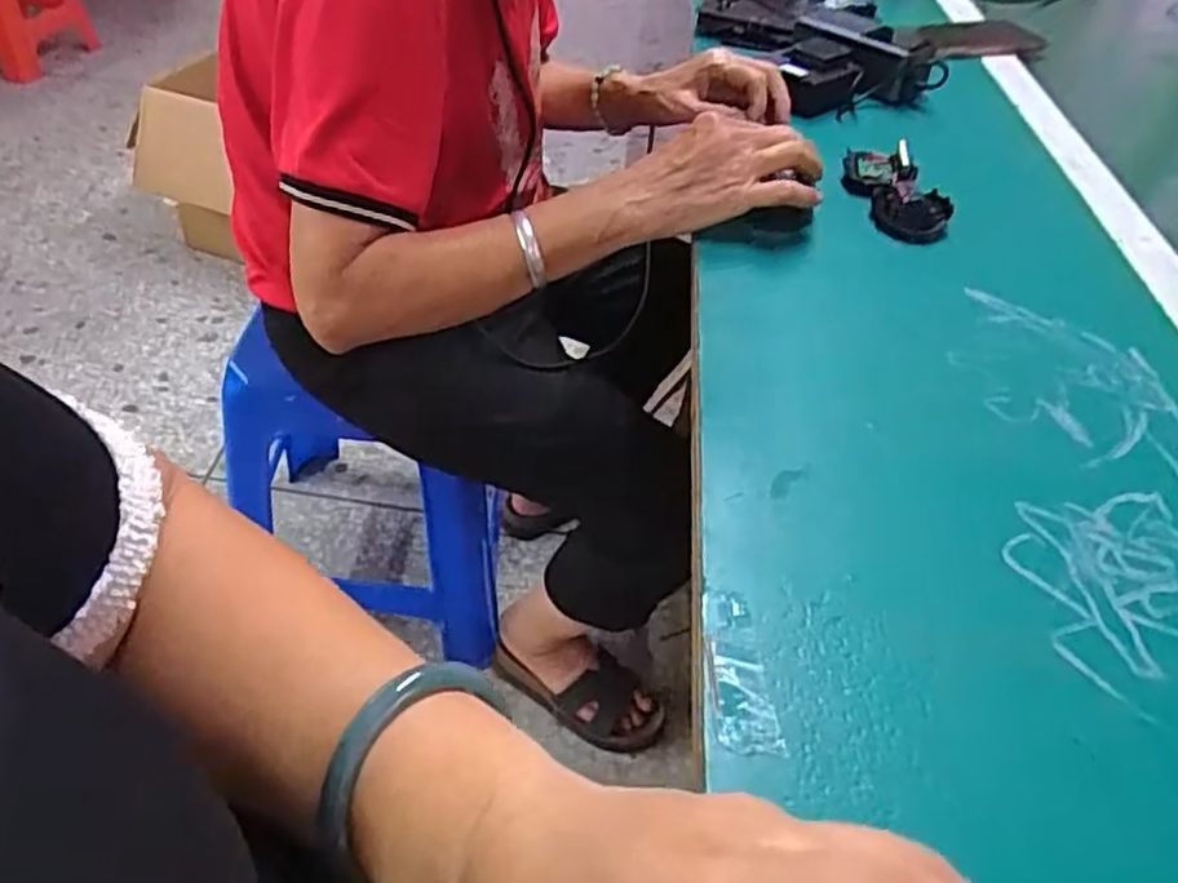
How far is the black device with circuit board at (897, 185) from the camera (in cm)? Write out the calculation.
Opposite edges: (854, 150), (925, 245)
True size: about 8.7 cm
Size in the image = sqrt((925 - 854)^2 + (245 - 150)^2) = 119 px
Focal length: about 850 px
Distance = focal length * true size / size in the image = 850 * 8.7 / 119 = 62.1 cm
